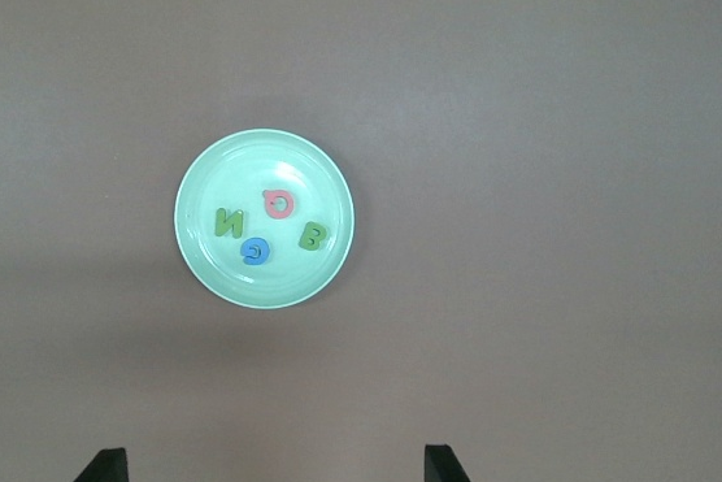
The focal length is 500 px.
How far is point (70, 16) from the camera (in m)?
0.541
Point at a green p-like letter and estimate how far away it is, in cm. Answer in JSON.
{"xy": [226, 224], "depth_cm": 57.5}
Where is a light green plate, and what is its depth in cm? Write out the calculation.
Position in the image: (264, 217)
Endpoints: (235, 133), (293, 305)
Apparent size = sqrt((293 - 235)^2 + (305 - 133)^2) = 182 px
Actual size ≈ 19.9 cm
Distance from the camera = focal length * actual size / apparent size = 500 * 19.9 / 182 = 54.7 cm
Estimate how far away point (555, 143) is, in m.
0.558
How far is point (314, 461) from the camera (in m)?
0.633
